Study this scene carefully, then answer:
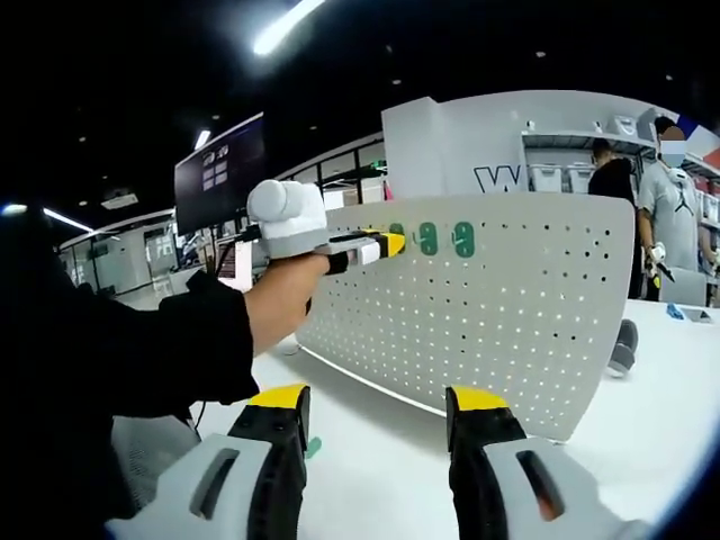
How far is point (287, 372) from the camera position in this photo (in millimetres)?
546

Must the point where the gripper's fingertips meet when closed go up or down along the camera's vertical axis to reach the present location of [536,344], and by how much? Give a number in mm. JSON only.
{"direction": "down", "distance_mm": 33}

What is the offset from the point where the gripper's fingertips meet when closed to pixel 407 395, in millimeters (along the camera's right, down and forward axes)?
(54, 178, 293)

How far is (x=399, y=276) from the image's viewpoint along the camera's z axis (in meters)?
0.36

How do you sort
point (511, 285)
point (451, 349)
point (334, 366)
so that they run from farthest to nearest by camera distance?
point (334, 366) → point (451, 349) → point (511, 285)

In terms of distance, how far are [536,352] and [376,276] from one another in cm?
27.3

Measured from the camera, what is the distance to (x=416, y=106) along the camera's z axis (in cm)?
243.2

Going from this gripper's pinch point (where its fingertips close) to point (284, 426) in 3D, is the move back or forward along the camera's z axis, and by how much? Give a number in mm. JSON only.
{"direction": "back", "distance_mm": 58}

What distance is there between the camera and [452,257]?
0.977 feet

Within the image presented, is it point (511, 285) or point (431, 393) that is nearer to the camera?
point (511, 285)

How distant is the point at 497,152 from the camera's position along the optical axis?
7.192 ft

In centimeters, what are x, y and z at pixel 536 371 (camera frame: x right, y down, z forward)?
(21.8, 13.0, 24.8)

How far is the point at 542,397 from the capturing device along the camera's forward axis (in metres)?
0.24

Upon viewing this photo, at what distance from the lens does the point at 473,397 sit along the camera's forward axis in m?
0.08

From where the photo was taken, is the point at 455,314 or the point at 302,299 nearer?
the point at 302,299

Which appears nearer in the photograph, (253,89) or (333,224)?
(333,224)

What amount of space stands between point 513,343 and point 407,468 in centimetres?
24.2

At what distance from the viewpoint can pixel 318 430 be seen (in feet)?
1.19

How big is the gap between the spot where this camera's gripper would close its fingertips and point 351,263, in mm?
148

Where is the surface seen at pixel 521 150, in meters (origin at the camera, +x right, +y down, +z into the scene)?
(1.256, -1.073, 1.537)

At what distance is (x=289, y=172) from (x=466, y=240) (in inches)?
218.52

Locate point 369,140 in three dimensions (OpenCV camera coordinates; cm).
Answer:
(-8.1, -236.2, 365.9)

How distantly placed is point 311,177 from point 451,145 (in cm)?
322.8

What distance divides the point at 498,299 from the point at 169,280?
4527mm

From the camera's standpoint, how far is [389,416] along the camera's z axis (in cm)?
38.9

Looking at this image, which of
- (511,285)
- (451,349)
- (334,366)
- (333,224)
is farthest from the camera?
(334,366)

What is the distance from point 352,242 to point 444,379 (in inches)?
10.53
